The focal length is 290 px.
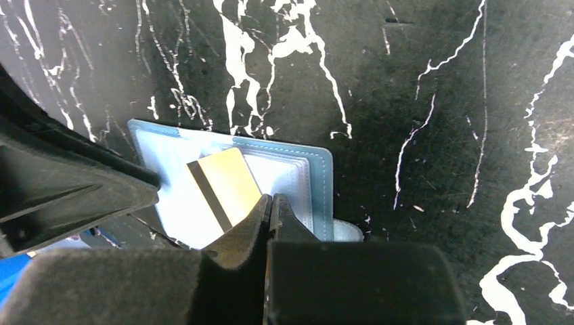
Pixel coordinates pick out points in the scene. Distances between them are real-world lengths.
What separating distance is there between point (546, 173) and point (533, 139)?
0.044 ft

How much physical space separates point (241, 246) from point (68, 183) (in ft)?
0.482

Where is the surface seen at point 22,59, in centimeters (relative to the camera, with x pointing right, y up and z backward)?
(-23.6, 9.4, -25.9)

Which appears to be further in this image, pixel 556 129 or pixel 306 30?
pixel 306 30

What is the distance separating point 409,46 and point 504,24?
0.027 meters

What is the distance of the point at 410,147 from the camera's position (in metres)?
0.118

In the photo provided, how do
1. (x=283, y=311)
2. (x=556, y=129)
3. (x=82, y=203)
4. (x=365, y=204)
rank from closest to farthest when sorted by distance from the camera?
(x=283, y=311)
(x=556, y=129)
(x=365, y=204)
(x=82, y=203)

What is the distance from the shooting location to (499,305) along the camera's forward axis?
0.425 ft

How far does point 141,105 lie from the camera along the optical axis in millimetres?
199

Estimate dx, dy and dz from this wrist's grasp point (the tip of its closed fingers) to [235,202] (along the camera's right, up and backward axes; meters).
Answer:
(-0.024, -0.005, -0.028)

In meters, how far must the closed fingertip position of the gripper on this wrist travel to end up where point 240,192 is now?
0.031

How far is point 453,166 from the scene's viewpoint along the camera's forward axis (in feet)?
0.371

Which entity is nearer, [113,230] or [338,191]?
[338,191]

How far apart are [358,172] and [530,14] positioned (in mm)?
80

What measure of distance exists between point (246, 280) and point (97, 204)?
0.573ft

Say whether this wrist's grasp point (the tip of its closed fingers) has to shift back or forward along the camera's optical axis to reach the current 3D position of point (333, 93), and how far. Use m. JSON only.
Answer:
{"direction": "back", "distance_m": 0.024}

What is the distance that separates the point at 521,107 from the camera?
3.71 inches

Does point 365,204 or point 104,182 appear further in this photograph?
point 104,182

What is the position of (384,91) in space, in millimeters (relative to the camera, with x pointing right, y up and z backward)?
(38, 29, -114)

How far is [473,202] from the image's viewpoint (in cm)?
11.5

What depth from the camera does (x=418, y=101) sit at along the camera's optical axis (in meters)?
0.109

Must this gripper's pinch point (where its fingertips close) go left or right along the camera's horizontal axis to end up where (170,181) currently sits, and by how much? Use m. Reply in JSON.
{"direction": "left", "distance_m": 0.078}

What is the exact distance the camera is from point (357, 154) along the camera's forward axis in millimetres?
132

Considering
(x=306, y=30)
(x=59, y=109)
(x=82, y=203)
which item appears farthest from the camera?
(x=59, y=109)

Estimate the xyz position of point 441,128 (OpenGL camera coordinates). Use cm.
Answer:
(5.8, 1.4, -10.9)

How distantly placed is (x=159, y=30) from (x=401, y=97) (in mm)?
132

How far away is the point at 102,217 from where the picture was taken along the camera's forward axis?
0.606 feet
